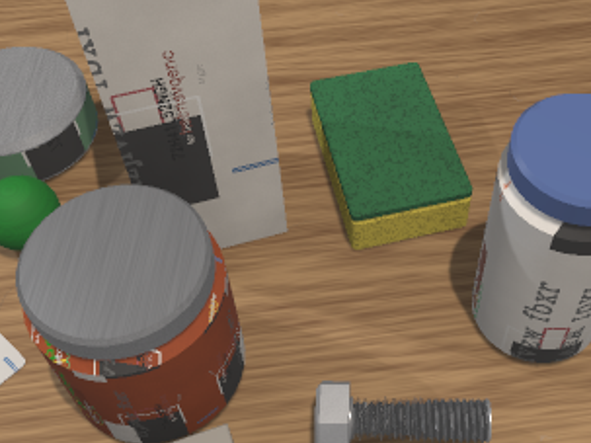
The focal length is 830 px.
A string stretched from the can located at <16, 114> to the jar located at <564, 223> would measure 0.307 meters.
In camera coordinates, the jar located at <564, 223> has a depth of 0.311 meters.
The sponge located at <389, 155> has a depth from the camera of 0.440 meters.
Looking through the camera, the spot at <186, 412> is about 0.368 meters away.
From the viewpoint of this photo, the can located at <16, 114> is 0.471 meters away.
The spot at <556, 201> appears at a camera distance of 0.302 meters.
